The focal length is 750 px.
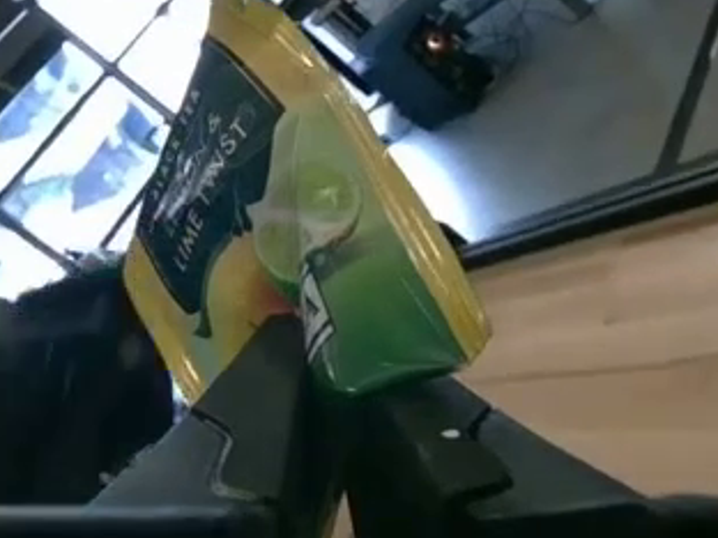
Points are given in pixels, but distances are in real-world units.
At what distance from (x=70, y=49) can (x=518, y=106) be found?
2.773 meters

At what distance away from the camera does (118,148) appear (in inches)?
178.70

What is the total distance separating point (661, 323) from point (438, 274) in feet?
1.597

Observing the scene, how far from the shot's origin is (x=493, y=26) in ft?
12.385

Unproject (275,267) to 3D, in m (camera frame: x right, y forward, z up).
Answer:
(-0.012, 0.104, 0.000)

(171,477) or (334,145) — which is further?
(334,145)

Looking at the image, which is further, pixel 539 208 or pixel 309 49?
pixel 539 208

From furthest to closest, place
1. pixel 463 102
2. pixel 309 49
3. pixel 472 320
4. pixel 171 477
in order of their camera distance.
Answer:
1. pixel 463 102
2. pixel 309 49
3. pixel 472 320
4. pixel 171 477

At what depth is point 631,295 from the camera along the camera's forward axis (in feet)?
1.885

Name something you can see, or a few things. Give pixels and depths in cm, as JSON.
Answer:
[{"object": "yellow-and-green tea sachet", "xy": [300, 244], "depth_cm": 9.9}]

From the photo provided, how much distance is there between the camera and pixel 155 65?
15.069ft

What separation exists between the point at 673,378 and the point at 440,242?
17.73 inches

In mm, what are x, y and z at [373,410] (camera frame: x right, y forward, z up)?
(1, 84, -15)

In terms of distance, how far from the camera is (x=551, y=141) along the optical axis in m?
2.955

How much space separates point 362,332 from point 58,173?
4.749 metres

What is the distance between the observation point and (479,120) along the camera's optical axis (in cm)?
362.2

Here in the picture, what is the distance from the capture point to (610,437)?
0.502 metres

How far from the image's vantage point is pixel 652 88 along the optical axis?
8.657 ft
